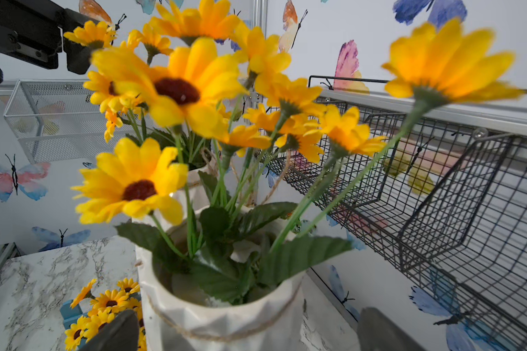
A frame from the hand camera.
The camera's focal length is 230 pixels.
distance gripper fingertips→the sunflower pot at column 222, row 350? Answer in millimeters. 14 mm
